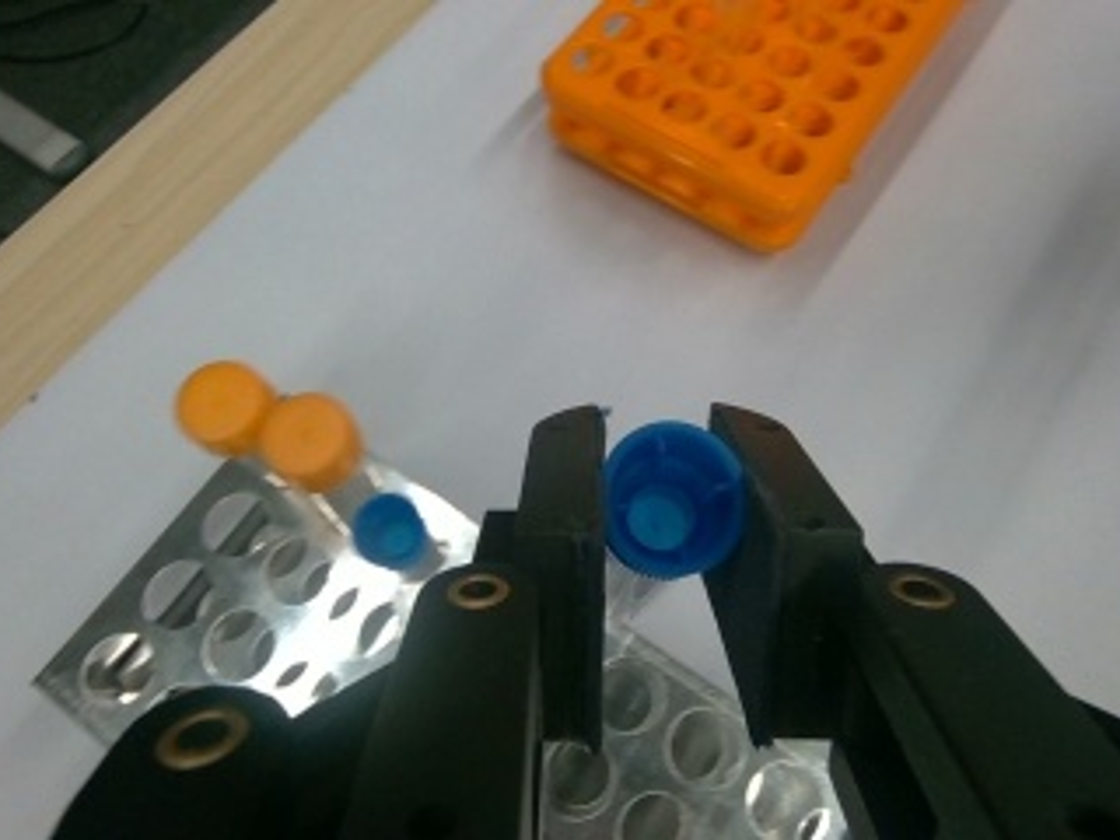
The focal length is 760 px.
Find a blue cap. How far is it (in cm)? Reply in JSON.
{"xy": [390, 526], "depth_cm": 16.2}
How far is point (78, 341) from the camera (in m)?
0.346
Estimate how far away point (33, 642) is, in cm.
27.4
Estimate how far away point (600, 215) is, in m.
0.339
